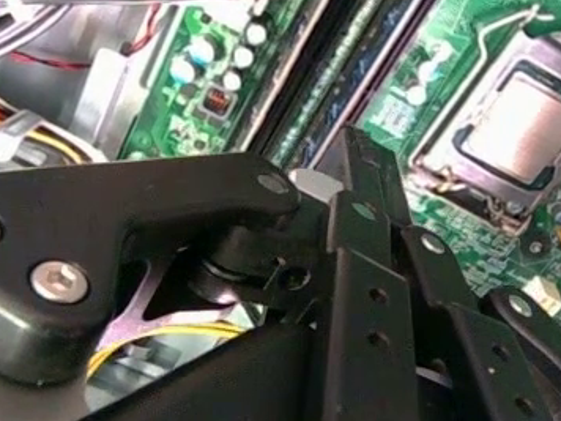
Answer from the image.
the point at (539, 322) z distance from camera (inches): 5
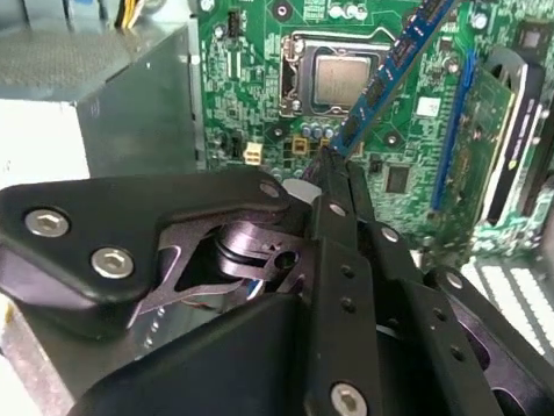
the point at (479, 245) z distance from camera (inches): 13
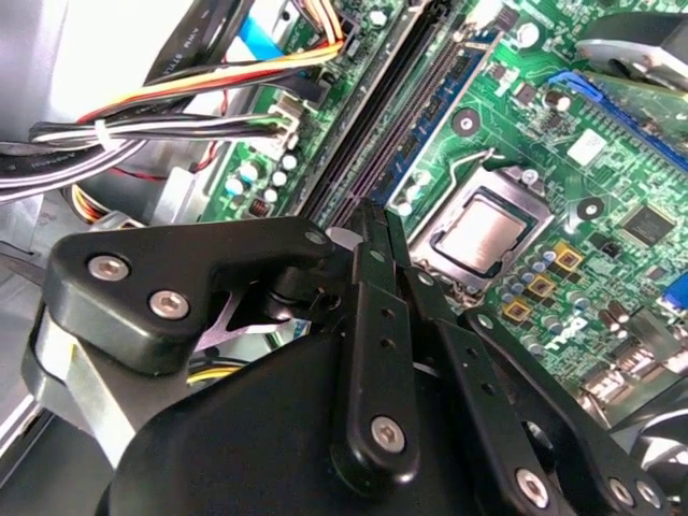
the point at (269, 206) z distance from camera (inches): 8
